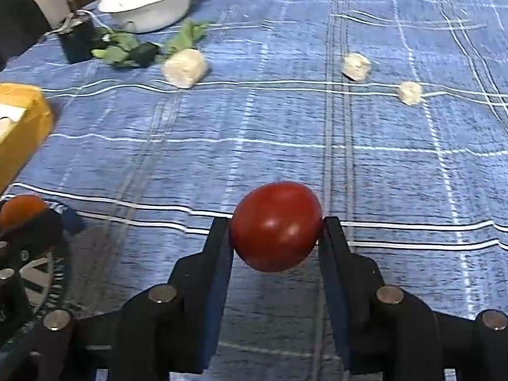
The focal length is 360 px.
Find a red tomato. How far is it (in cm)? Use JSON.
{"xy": [276, 226], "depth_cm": 10.6}
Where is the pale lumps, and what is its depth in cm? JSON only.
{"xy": [186, 68], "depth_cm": 33.7}
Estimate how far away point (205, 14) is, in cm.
48.6
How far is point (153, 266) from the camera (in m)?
0.207
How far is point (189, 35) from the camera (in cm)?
41.8
